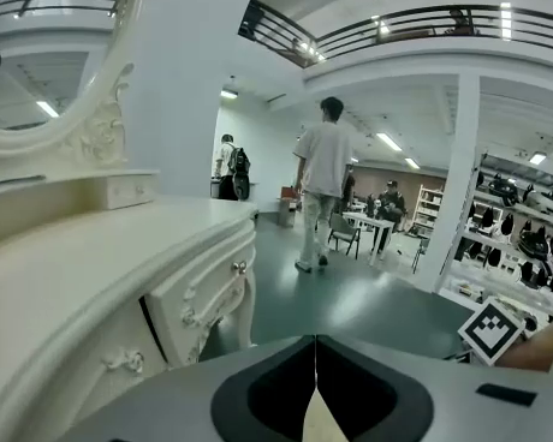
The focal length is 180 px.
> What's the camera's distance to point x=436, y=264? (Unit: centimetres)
Close to 135.6 centimetres.
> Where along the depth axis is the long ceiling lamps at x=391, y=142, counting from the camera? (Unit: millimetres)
3782 millimetres.
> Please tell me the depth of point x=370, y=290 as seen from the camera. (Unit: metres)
About 1.529 metres from the camera.
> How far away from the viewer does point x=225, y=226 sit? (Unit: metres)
Around 0.335 metres.
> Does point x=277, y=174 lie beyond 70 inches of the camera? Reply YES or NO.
YES
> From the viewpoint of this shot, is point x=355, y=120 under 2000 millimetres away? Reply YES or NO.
NO
